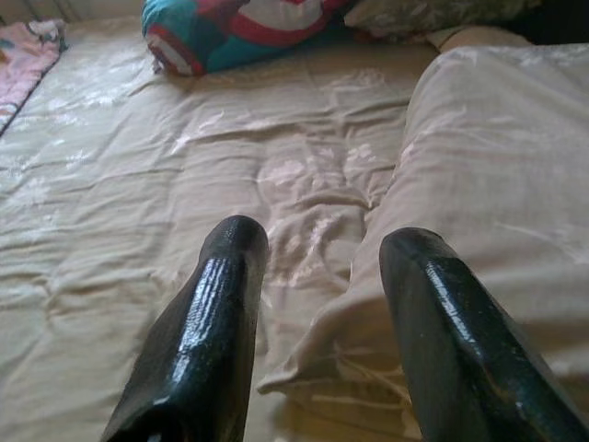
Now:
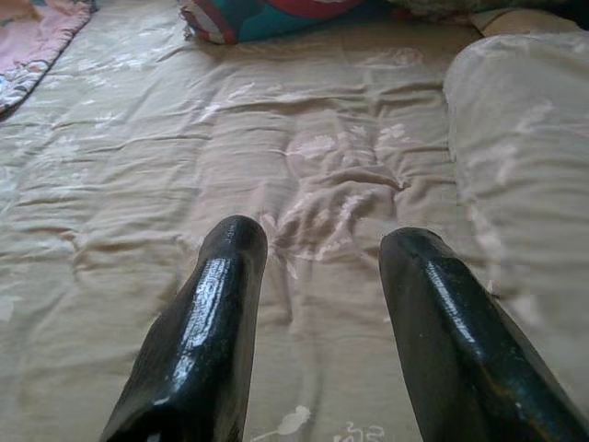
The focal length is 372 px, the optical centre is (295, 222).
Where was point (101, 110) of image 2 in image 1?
[72, 149]
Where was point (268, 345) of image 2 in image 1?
hidden
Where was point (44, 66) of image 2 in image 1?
[13, 109]
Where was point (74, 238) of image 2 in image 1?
[46, 282]
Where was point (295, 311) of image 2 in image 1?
[271, 341]
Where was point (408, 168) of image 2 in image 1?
[376, 187]
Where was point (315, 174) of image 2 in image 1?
[286, 200]
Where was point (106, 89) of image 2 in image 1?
[76, 128]
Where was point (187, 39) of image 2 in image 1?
[156, 72]
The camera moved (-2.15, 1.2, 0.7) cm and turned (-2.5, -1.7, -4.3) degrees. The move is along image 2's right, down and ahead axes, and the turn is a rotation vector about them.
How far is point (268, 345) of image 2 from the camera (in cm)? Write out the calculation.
In image 1: hidden, so can't triangulate
Depth by eye ≈ 35.2 cm
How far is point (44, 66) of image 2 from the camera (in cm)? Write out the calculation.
In image 1: (13, 109)
Lens distortion: small
With the camera's turn undone = (13, 109) rotated by (2.5, 1.7, 4.3) degrees = (36, 73)
Parallax in x = 36 − 44 = -8 px, too small to triangulate
Depth by eye ≈ 78.3 cm
